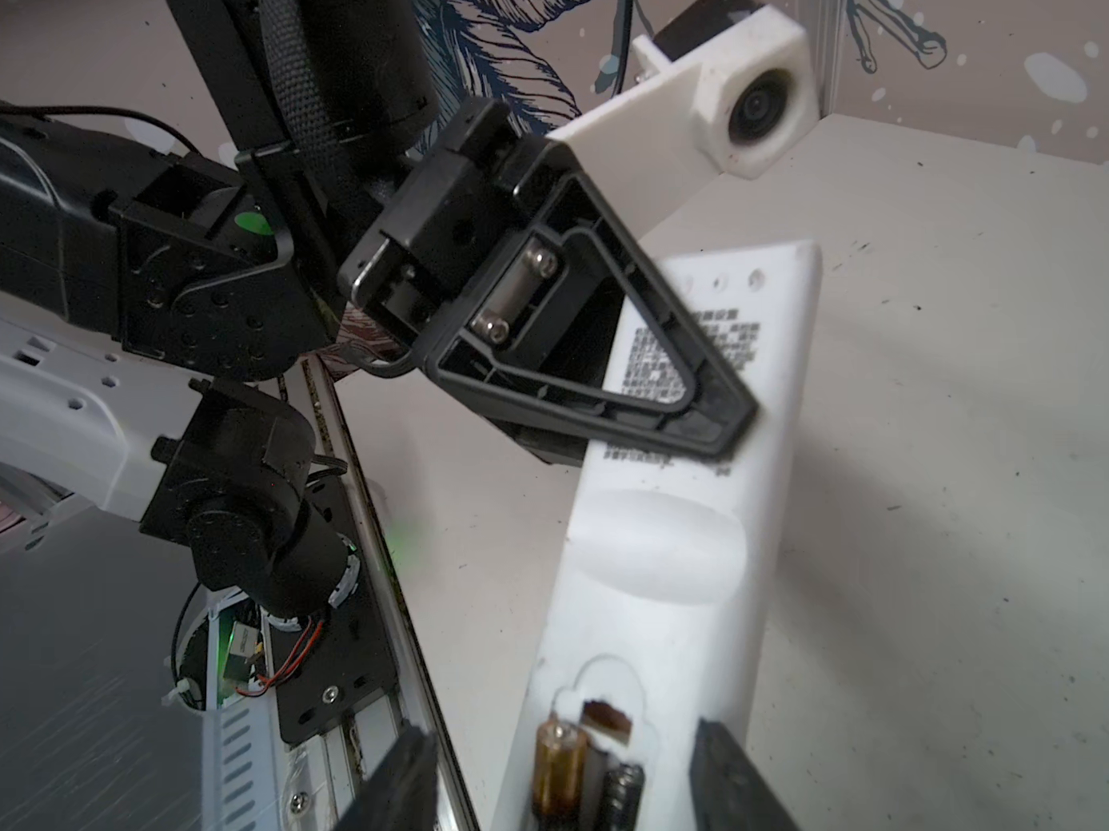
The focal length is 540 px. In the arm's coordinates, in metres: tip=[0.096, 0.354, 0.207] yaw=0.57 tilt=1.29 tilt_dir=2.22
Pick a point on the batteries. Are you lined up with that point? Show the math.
Batteries: pixel (560, 793)
Spot straight below the gripper: (576, 775)
Offset right in the image ≈ -0.004 m
Offset up in the image ≈ -0.002 m
Image right, in the arm's axes = (cos(yaw), sin(yaw)) = (cos(0.57), sin(0.57)) = (0.842, 0.540)
Image up, in the arm's axes = (-sin(yaw), cos(yaw)) = (-0.540, 0.842)
Move = offset right × image right + offset up × image up = -0.004 × (0.842, 0.540) + (-0.002) × (-0.540, 0.842) = (-0.002, -0.004) m
New position = tip + move = (0.096, 0.354) + (-0.002, -0.004) = (0.094, 0.350) m
Distance to move = √((-0.002)² + (-0.004)²) = 0.004 m
Lined up (within 0.02 m)? 0.004 < 0.02, so yes
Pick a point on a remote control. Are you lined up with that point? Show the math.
Remote control: pixel (669, 550)
Spot straight below the gripper: (576, 775)
Offset right in the image ≈ 0.025 m
Offset up in the image ≈ 0.035 m
Image right, in the arm's axes = (cos(yaw), sin(yaw)) = (cos(0.57), sin(0.57)) = (0.842, 0.540)
Image up, in the arm's axes = (-sin(yaw), cos(yaw)) = (-0.540, 0.842)
Move = offset right × image right + offset up × image up = 0.025 × (0.842, 0.540) + 0.035 × (-0.540, 0.842) = (0.002, 0.043) m
New position = tip + move = (0.096, 0.354) + (0.002, 0.043) = (0.098, 0.397) m
Distance to move = √(0.002² + 0.043²) = 0.043 m
Lined up (within 0.02 m)? 0.043 ≥ 0.02, so no
